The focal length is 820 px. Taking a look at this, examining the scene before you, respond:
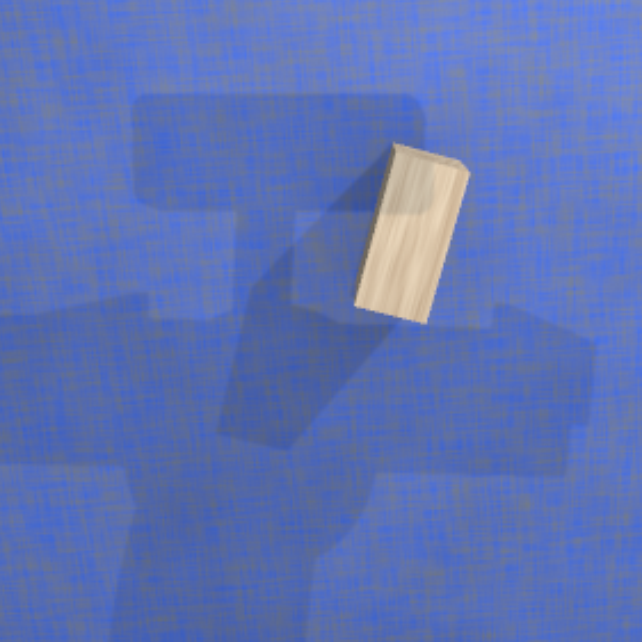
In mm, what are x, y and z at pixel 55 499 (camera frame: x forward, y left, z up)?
(390, 117, -78)

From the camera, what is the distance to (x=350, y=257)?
1.139 ft

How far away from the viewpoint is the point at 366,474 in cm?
37.8

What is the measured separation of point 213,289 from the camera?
0.355 metres

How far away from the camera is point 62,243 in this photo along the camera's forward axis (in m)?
0.352

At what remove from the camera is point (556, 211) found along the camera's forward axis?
1.102 feet

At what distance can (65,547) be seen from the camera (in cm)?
39.7

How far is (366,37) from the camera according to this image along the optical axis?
1.044ft

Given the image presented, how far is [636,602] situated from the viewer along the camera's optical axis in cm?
39.2

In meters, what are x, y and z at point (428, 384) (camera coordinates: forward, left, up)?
(0.363, -0.048, -0.028)
